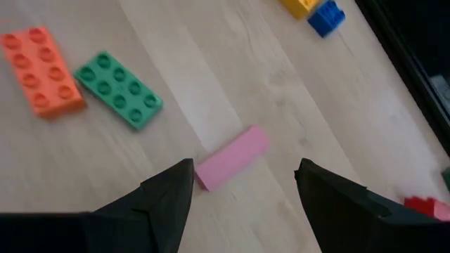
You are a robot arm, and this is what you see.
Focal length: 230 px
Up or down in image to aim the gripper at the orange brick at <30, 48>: Up.
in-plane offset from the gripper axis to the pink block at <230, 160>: 1cm left; 5cm down.
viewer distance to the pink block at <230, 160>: 21cm.
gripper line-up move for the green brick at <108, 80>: 10cm left; 3cm up.
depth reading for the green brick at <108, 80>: 18cm.
